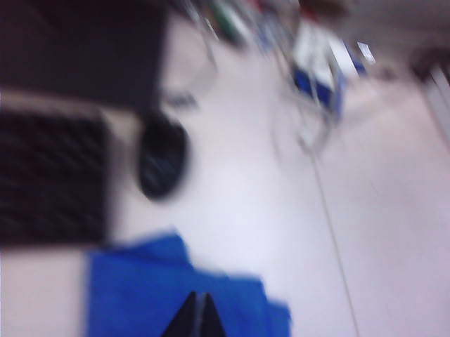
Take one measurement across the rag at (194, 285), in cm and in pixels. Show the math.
Real size ≈ 17.8 cm
Edge pixels: (87, 285), (263, 285)
Size in the image = 263 − 87 = 176 px
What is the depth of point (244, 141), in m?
0.436
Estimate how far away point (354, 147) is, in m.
0.510
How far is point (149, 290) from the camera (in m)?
0.289
